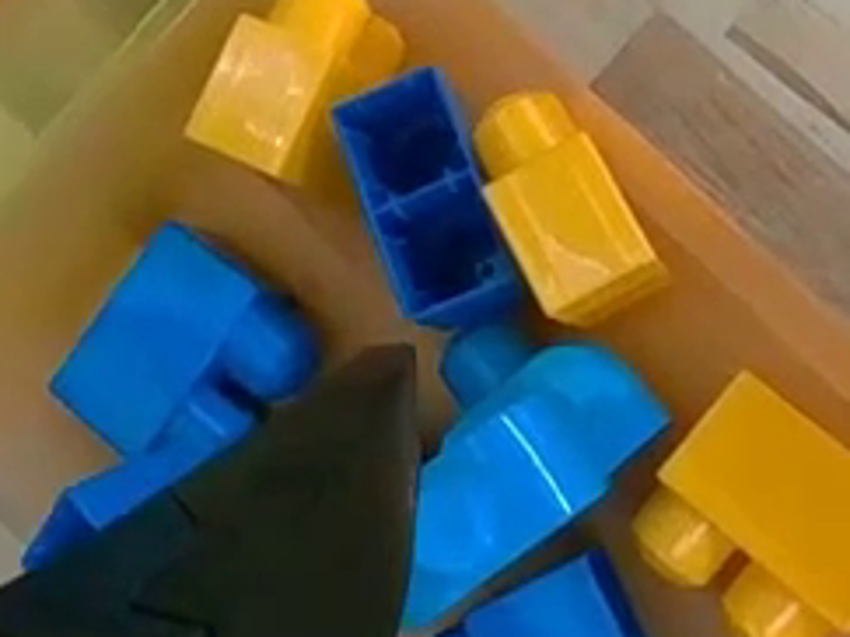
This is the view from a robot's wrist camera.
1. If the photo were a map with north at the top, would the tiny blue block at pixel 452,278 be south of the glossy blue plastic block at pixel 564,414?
No
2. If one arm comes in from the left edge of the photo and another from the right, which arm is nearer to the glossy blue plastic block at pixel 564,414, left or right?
Right
